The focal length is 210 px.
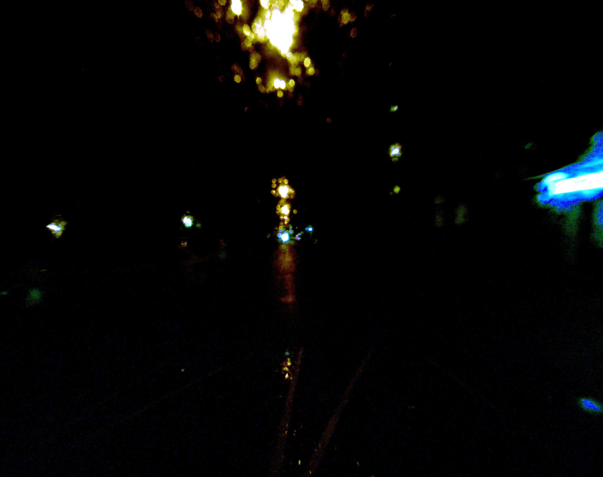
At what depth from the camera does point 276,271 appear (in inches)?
410

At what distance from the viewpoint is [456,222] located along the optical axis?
34.4ft

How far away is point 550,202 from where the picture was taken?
20.8 ft

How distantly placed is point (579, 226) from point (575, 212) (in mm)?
412

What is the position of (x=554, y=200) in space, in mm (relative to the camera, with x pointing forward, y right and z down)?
(6218, 7380, -1180)

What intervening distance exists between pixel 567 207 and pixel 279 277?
9.27 m

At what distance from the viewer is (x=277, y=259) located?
52.8 feet

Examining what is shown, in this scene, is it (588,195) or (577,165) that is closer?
(577,165)

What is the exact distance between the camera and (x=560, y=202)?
6100 mm

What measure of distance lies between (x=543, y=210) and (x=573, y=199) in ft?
2.02

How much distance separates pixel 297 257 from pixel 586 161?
1410 cm

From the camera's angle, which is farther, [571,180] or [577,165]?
[571,180]

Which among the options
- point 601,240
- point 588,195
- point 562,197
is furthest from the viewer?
point 601,240

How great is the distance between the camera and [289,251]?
23.3 m

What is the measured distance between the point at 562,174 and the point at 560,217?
5.39 feet

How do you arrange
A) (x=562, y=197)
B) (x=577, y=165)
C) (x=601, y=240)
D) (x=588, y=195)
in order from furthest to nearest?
(x=601, y=240)
(x=562, y=197)
(x=588, y=195)
(x=577, y=165)

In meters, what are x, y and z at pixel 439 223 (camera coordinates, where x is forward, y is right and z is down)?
(11.71, 7.56, -0.95)

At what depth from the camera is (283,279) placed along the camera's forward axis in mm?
8299

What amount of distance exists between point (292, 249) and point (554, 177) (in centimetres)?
2158

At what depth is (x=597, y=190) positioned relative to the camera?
502 cm

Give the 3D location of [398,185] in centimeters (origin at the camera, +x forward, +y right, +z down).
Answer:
(1527, 690, -399)

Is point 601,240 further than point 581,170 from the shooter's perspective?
Yes

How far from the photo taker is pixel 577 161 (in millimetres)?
5804
